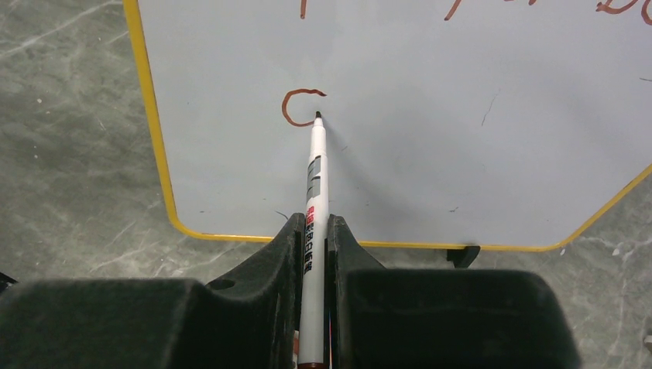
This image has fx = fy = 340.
<question>Which is further into the scene, the spot at pixel (x=583, y=17) or the spot at pixel (x=319, y=312)?</question>
<answer>the spot at pixel (x=583, y=17)</answer>
<question>what is distance between the spot at pixel (x=434, y=18) and the spot at pixel (x=583, y=17)</question>
<answer>7.6 centimeters</answer>
<question>Which of the spot at pixel (x=531, y=345) and the spot at pixel (x=386, y=90) is at the front, depth-wise?</question>
<answer>the spot at pixel (x=531, y=345)</answer>
<question>Which is at a greater distance from the camera, the spot at pixel (x=344, y=237) or the spot at pixel (x=434, y=18)?</question>
<answer>the spot at pixel (x=434, y=18)</answer>
<question>How far back from the lens is the spot at pixel (x=471, y=261)?</question>
<answer>30.2 centimeters</answer>
